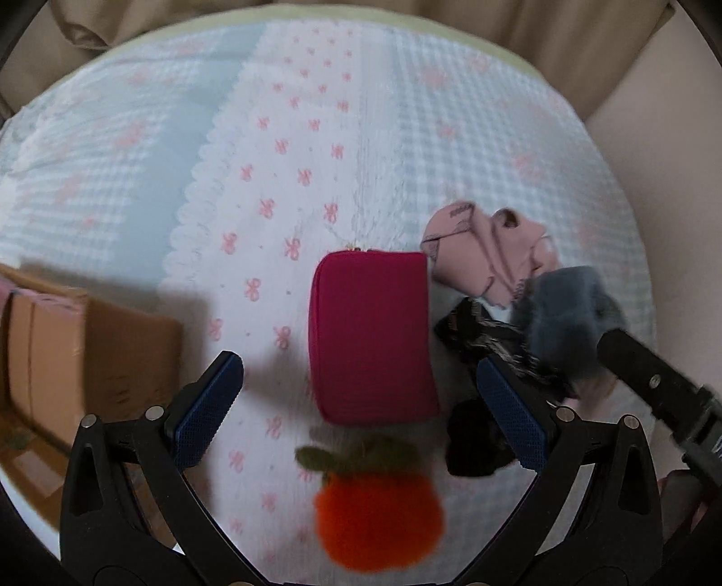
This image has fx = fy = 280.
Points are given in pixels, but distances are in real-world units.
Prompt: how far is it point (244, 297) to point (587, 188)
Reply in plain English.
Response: Around 41.0 centimetres, point to point.

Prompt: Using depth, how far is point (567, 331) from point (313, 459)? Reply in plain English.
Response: They're about 15.9 centimetres apart.

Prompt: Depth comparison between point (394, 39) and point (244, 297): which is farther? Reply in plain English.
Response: Point (394, 39) sits farther back.

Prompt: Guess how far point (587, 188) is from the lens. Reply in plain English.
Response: Depth: 26.3 centimetres.

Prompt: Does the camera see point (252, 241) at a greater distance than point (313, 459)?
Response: yes

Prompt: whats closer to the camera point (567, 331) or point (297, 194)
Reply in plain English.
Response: Point (567, 331).

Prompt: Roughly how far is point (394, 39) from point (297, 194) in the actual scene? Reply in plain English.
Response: Approximately 30.7 centimetres.

